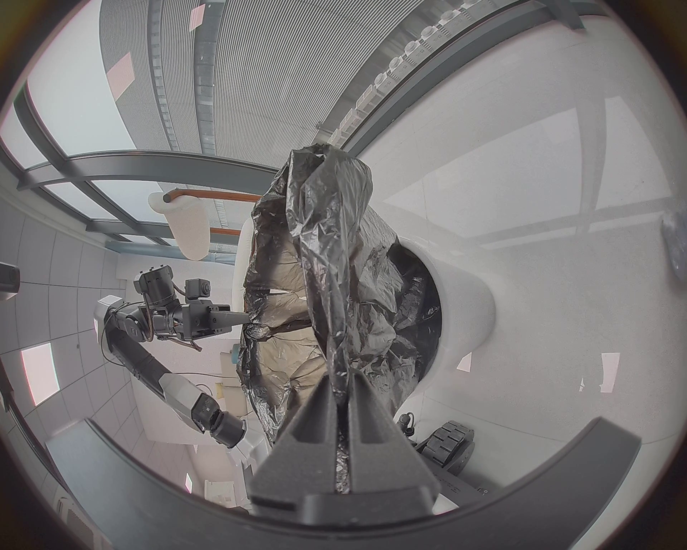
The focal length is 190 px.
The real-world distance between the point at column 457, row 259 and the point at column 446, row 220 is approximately 9.9 cm.
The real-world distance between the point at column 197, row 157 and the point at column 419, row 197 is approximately 117.6 cm.
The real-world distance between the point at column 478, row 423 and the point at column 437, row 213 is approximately 48.8 cm.
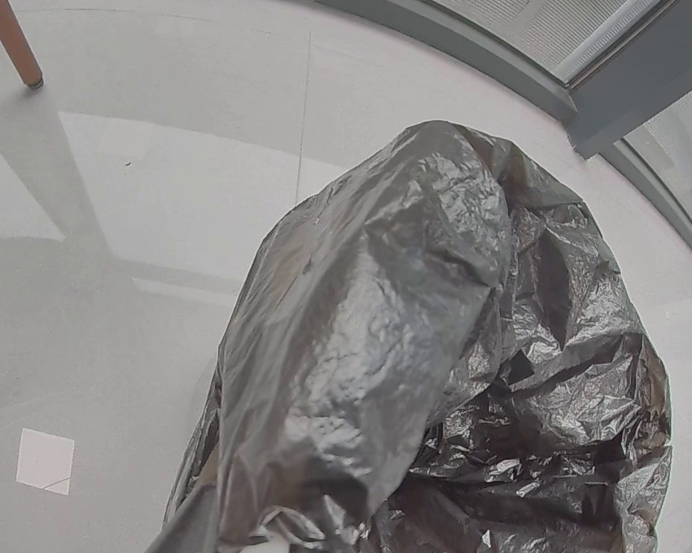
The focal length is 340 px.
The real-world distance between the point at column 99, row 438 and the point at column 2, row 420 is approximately 9.7 cm.
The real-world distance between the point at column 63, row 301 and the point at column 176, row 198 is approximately 14.9 cm.
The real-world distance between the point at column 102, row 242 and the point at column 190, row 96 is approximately 20.4 cm.
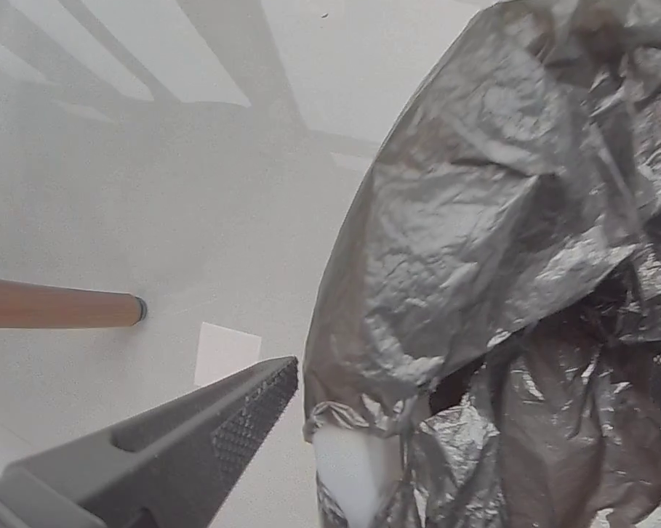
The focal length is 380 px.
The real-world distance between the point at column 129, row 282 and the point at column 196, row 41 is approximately 22.7 cm.
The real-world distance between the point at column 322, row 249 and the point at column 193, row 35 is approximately 24.1 cm.
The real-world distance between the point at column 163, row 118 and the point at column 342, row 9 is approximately 19.4 cm.
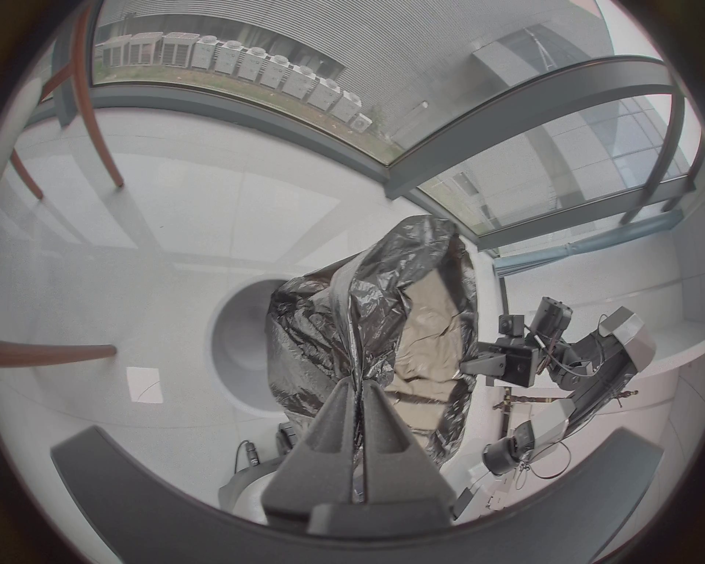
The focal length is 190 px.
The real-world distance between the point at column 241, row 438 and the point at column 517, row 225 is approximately 231.6 cm.
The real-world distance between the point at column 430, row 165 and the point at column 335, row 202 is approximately 43.0 cm.
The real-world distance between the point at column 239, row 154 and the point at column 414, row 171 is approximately 68.5 cm.
